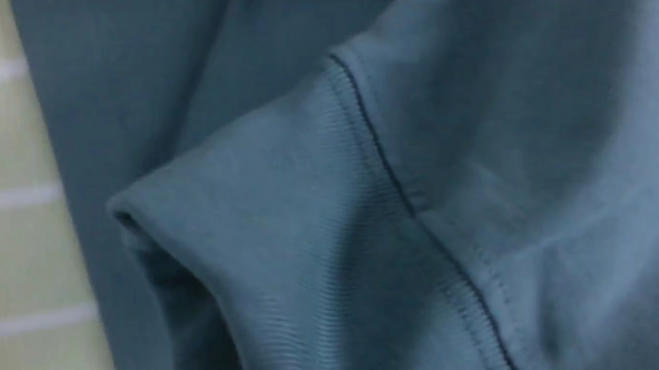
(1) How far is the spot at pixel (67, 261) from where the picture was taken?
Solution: Maybe 24.7 cm.
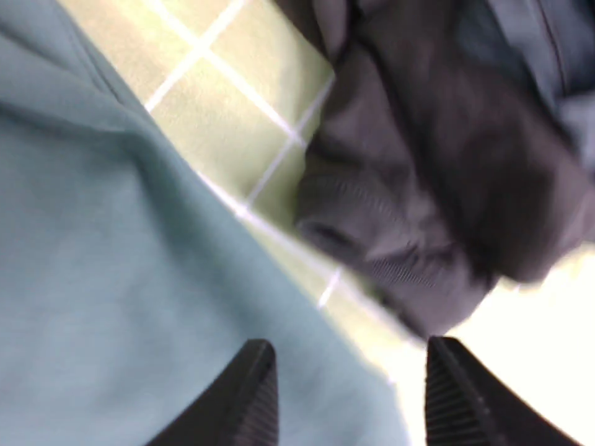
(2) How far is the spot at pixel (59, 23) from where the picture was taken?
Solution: Maybe 19.3 cm.
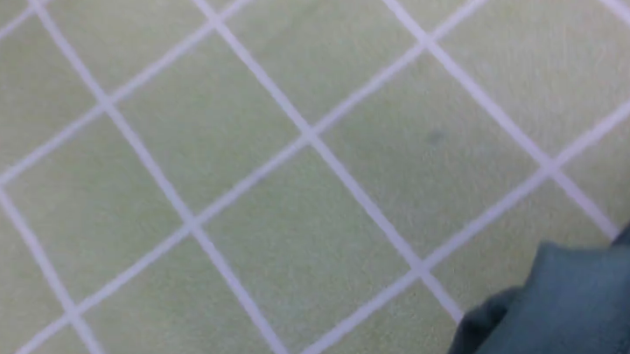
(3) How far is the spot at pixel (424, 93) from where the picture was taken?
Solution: Maybe 25.5 cm.
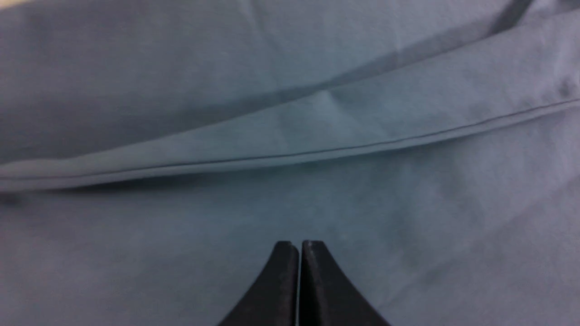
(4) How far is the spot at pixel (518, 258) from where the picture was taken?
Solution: Maybe 20.0 cm.
